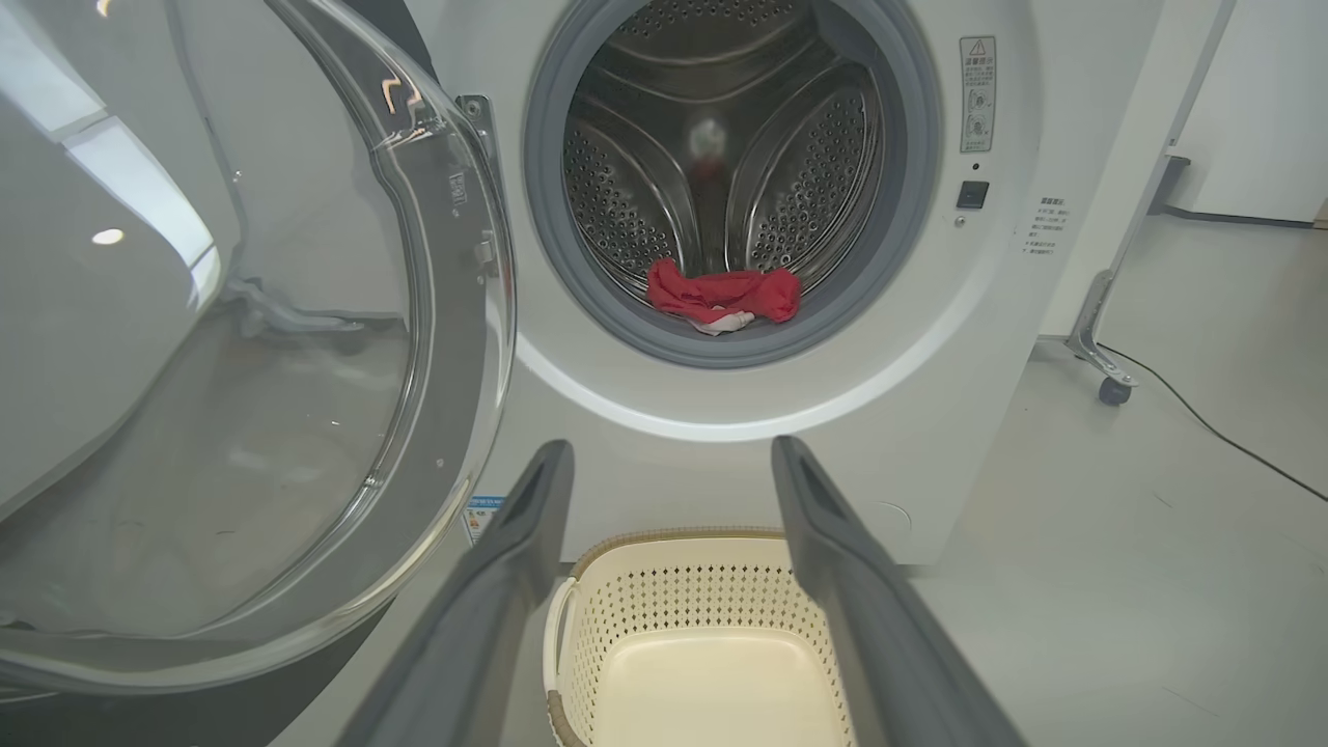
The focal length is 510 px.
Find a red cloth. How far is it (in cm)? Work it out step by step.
Location: (744, 292)
Edges: (647, 287), (798, 300)
Size in pixels = sqrt((798 - 647)**2 + (300 - 287)**2) = 152 px
Actual size ~ 14.7 cm
Depth = focal length * actual size / size in pixels = 510 * 14.7 / 152 = 49.3 cm
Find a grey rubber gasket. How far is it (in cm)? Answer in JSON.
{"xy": [661, 335], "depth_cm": 45.5}
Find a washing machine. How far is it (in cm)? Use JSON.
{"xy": [619, 138], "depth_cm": 68.9}
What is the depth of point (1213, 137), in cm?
217.5
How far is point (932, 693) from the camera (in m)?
0.053
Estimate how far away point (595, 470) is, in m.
0.508
